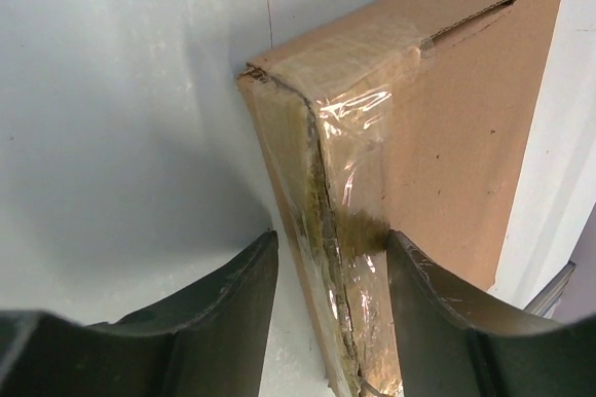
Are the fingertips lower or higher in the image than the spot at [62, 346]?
Higher.
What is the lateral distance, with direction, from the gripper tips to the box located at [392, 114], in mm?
19 mm right.
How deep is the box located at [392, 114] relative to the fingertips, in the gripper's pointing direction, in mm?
6 mm.
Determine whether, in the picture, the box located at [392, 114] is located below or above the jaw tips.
Above.
